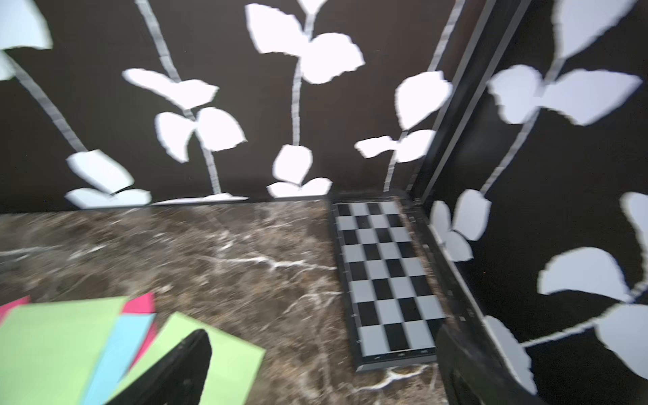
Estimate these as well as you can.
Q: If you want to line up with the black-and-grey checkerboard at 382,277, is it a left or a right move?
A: right
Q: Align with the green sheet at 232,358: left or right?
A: left
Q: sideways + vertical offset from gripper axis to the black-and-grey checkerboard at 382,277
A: right: 3.9 inches; down: 6.6 inches
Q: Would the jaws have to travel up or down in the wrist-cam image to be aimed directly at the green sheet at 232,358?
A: down
